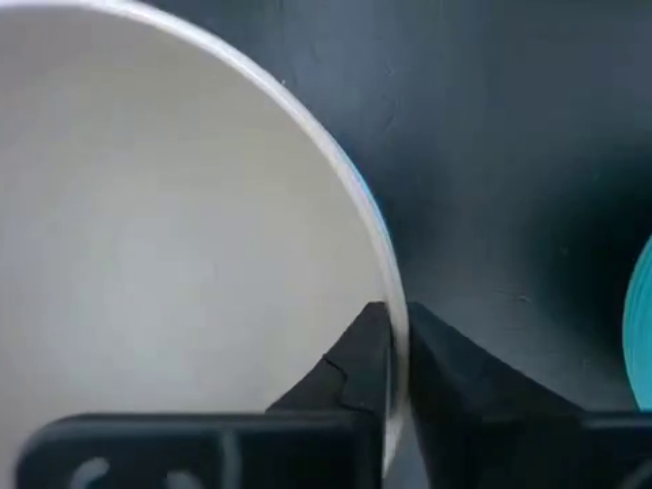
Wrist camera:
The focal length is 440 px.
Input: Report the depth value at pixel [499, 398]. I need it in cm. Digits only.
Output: 5.9
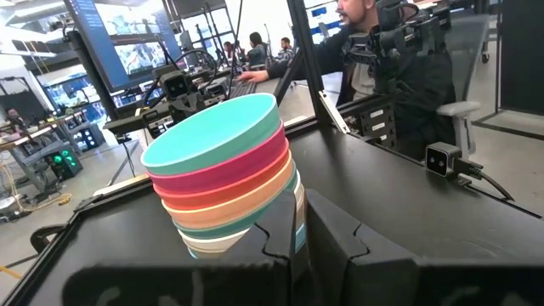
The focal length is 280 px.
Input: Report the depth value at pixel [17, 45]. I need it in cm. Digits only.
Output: 422.6
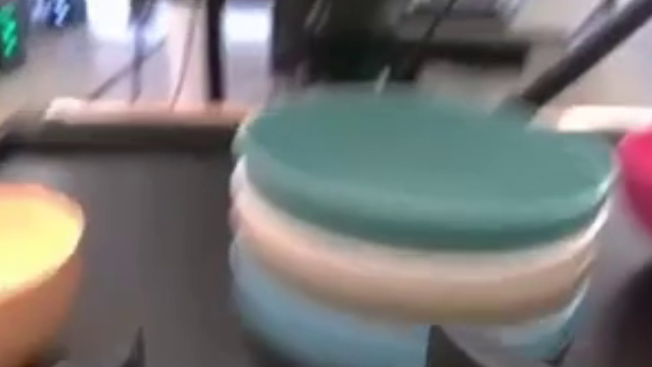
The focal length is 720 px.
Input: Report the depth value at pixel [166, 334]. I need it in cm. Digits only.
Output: 41.0
